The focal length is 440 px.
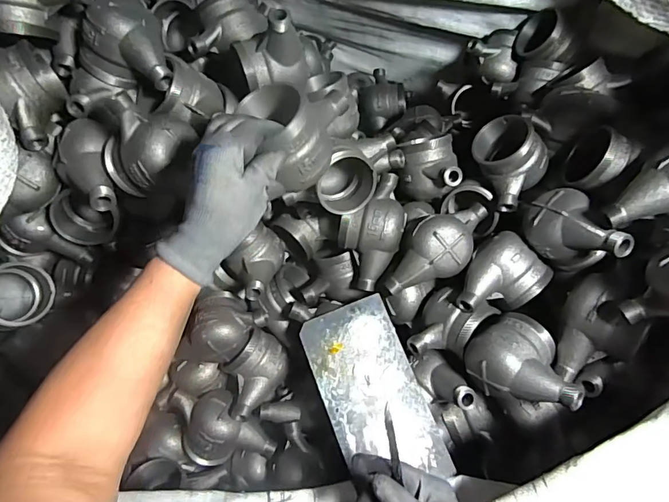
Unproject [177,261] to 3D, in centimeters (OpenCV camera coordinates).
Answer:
(-12.2, 0.8, 34.2)

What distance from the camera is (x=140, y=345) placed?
330mm

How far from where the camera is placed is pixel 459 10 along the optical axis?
0.768m

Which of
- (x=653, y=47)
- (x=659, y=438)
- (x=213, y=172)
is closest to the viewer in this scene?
(x=213, y=172)

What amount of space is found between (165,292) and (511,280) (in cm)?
40.6

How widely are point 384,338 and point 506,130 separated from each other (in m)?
0.328

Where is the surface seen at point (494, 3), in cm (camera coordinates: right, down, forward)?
(25.2, -38.9, 69.4)

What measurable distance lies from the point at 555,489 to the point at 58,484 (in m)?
0.414

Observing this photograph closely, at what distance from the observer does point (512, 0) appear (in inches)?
27.08

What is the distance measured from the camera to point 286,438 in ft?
2.049

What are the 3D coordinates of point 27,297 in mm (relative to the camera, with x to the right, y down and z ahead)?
(-437, 66, 627)

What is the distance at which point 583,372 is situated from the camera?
1.648ft

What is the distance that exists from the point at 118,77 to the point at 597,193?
0.592m

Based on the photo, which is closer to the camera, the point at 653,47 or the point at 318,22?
the point at 653,47

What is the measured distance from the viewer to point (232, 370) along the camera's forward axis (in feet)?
2.083

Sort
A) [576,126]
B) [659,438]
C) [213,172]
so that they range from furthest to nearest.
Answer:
1. [576,126]
2. [659,438]
3. [213,172]

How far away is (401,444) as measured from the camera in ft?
1.802

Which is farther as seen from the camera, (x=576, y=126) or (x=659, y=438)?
(x=576, y=126)

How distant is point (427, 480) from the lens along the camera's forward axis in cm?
40.9

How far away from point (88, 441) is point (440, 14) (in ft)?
2.667

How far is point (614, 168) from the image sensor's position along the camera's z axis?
0.500 metres

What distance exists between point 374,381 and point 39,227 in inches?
19.34

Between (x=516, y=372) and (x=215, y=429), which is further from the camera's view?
(x=215, y=429)
